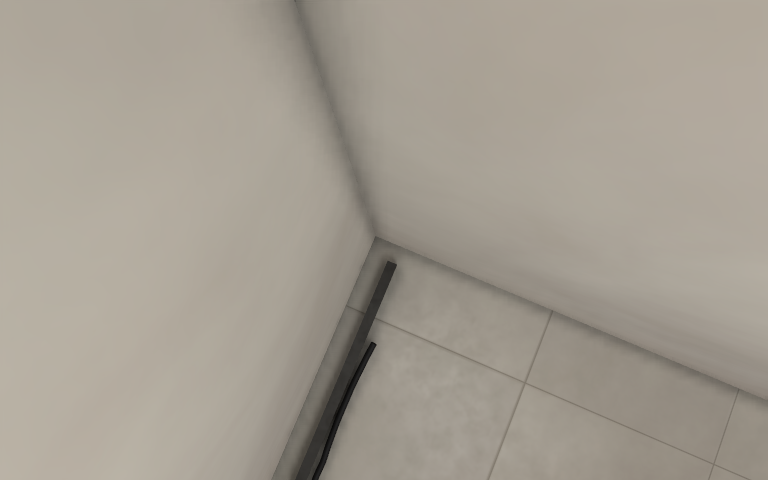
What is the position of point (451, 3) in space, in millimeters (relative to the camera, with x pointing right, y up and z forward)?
(24, 85, 154)

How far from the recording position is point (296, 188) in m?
0.31

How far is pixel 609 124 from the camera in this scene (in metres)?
0.19

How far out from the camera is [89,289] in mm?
141

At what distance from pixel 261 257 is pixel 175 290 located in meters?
0.10

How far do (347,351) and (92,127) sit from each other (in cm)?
104.3

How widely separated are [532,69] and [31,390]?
0.686ft

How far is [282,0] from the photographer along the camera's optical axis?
185 mm

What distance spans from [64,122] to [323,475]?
115.6cm

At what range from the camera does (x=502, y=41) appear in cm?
16.3

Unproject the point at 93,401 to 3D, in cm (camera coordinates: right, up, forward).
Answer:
(-11.5, -6.4, 16.9)

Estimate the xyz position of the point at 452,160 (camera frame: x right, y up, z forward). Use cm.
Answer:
(5.1, 5.9, 31.5)

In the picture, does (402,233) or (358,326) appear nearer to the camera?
(402,233)

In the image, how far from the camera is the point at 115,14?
0.11 meters

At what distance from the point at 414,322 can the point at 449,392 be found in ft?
0.65

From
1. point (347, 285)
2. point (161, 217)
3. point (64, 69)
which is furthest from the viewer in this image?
point (347, 285)

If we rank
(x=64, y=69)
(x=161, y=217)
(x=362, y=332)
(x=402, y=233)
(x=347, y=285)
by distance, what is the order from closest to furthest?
1. (x=64, y=69)
2. (x=161, y=217)
3. (x=402, y=233)
4. (x=347, y=285)
5. (x=362, y=332)

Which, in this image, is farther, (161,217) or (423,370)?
(423,370)

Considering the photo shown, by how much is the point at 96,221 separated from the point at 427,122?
0.19 m

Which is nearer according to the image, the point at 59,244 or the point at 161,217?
the point at 59,244

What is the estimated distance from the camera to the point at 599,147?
0.21 m

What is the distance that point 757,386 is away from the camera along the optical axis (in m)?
0.88

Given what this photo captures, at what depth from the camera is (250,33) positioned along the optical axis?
0.561 ft
